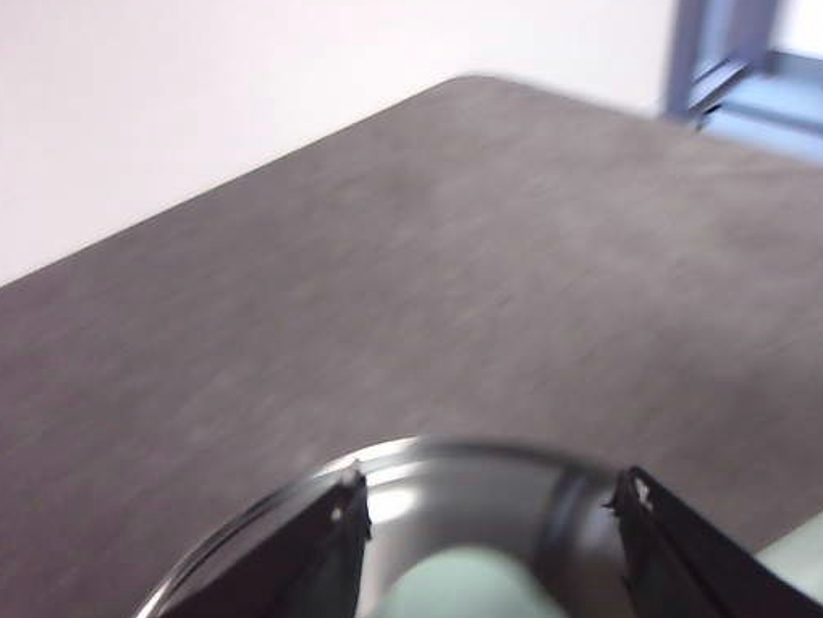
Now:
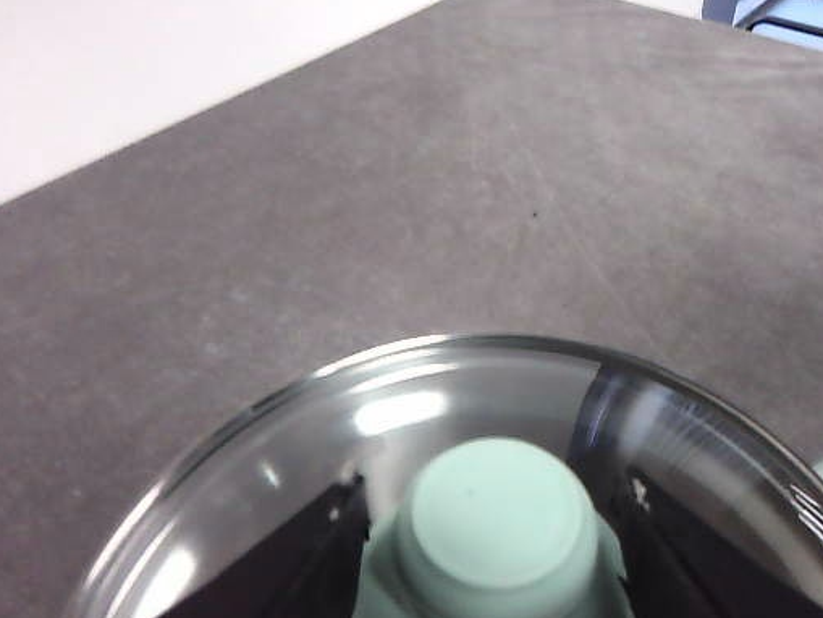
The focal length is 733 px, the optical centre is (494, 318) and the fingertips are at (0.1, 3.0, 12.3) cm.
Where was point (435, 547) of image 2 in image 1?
out of view
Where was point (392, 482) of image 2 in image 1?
[374, 573]
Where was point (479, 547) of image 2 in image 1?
out of view
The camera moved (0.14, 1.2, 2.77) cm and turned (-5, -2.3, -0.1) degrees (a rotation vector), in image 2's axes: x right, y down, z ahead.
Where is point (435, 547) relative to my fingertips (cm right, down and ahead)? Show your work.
Same point in image 1: out of view, so can't triangulate
Depth by eye ≈ 10.7 cm
Right of the camera = (x − centre x) × depth / focal length = (435 − 494) × 10.7 / 733 = -0.9 cm
Down from the camera = (y − centre y) × depth / focal length = (547 − 318) × 10.7 / 733 = 3.3 cm
From the fingertips = (right, down, depth) − fingertips = (-0.9, 3.3, 10.7) − (0.1, 3.0, 12.3) = (-1.0, 0.3, -1.6) cm
Would the fingertips close on that exact spot? yes
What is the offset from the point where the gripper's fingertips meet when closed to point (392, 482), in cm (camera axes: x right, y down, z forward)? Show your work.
Same point in image 1: (374, 573)
Lens distortion: small, but the point shifts too little to triangulate reliably
Depth by eye ≈ 18.4 cm
Right of the camera = (x − centre x) × depth / focal length = (392 − 494) × 18.4 / 733 = -2.6 cm
Down from the camera = (y − centre y) × depth / focal length = (482 − 318) × 18.4 / 733 = 4.1 cm
From the fingertips = (right, down, depth) − fingertips = (-2.6, 4.1, 18.4) − (0.1, 3.0, 12.3) = (-2.7, 1.1, 6.1) cm
Would the fingertips close on that exact spot? no
